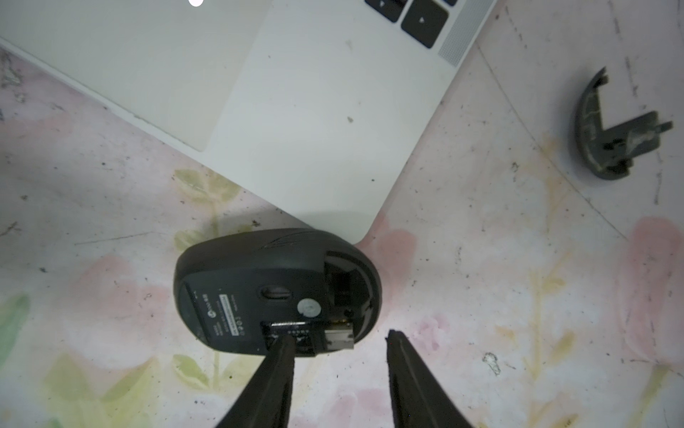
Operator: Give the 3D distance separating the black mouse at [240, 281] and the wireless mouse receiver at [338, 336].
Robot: 0.048 m.
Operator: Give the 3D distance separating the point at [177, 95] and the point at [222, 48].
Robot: 0.028 m.
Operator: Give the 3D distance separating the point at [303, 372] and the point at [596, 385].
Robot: 0.195 m.
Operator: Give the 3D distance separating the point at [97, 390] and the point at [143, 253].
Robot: 0.087 m.
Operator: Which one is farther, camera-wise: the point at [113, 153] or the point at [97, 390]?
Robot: The point at [97, 390].
